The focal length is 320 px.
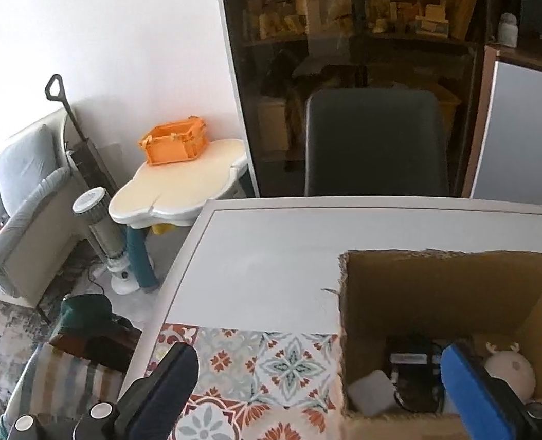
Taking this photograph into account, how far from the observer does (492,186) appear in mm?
929

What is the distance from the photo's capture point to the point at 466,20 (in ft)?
2.409

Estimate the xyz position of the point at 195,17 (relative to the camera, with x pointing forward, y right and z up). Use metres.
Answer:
(1.216, -0.379, 0.934)

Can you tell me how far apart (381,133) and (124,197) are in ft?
3.547

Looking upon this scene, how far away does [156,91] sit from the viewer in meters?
1.475

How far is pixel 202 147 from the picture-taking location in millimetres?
1494

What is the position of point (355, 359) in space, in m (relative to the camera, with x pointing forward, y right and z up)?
(0.325, 0.093, -0.158)

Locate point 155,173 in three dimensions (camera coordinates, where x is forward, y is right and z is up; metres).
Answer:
(1.417, -0.547, 0.227)

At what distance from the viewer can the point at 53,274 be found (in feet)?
5.095

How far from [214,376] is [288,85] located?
1.062 m

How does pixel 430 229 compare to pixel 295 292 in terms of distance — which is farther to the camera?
pixel 430 229

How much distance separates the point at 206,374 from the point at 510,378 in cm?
35.8

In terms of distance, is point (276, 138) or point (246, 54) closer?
point (246, 54)

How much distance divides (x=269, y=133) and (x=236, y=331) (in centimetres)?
96.7

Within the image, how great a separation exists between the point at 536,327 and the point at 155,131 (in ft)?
5.407

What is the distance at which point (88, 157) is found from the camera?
59.48 inches

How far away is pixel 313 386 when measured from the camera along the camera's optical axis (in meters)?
0.323

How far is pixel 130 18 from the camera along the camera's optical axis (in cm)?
124.1

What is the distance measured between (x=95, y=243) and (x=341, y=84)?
1.347 m

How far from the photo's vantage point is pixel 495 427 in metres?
0.053

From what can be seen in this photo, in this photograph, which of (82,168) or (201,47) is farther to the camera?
(82,168)

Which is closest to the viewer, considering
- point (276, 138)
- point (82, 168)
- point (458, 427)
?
point (458, 427)

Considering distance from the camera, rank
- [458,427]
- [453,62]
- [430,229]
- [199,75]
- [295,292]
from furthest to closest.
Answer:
1. [199,75]
2. [453,62]
3. [430,229]
4. [295,292]
5. [458,427]
